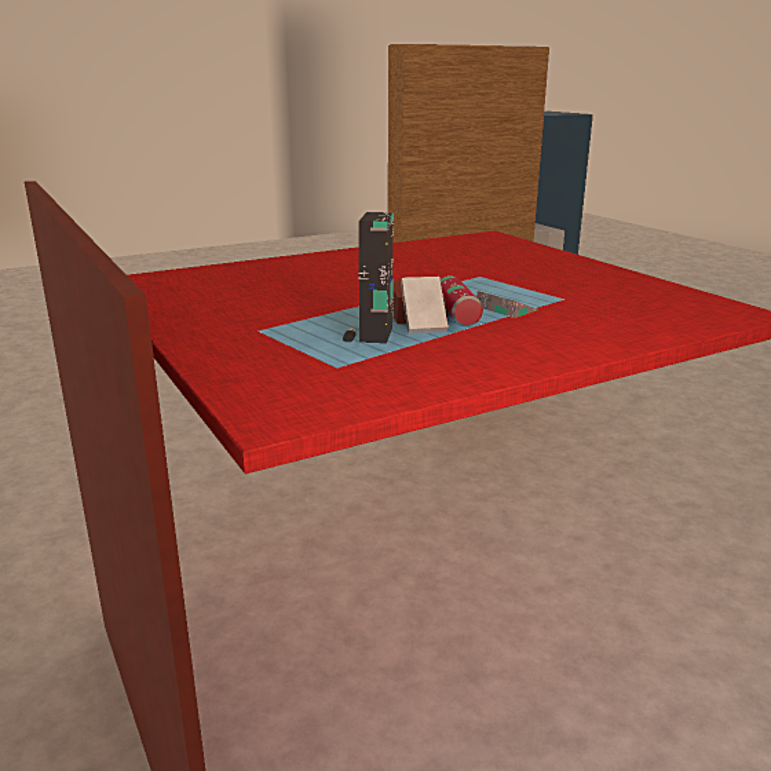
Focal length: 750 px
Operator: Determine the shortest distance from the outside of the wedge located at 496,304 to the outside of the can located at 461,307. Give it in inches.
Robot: 0.7
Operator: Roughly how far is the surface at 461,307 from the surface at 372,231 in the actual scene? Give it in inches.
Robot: 8.5
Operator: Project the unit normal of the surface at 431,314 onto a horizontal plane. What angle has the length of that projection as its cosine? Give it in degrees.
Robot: 47
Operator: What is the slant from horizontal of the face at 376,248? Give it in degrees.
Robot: 90
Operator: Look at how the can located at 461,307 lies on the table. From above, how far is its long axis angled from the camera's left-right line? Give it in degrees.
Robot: 81
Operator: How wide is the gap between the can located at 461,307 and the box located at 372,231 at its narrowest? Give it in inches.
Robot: 3.8
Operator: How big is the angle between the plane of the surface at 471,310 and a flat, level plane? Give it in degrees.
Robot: 90
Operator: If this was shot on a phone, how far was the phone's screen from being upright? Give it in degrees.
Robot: 23
